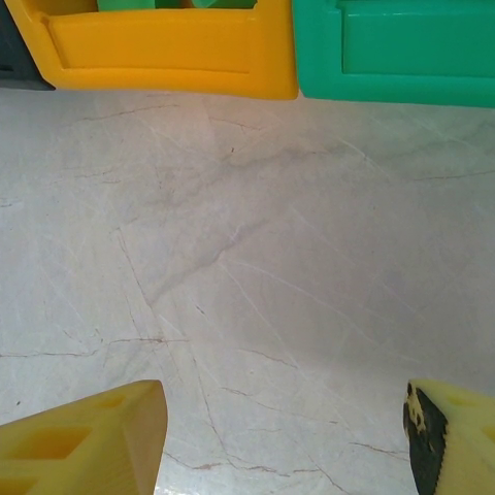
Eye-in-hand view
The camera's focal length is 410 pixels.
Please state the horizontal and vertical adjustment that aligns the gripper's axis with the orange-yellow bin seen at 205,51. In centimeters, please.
2.8 cm left; 7.2 cm up.
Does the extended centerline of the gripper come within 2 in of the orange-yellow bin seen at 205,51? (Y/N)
N.
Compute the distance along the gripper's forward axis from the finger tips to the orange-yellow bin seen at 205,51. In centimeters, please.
~9.1 cm.
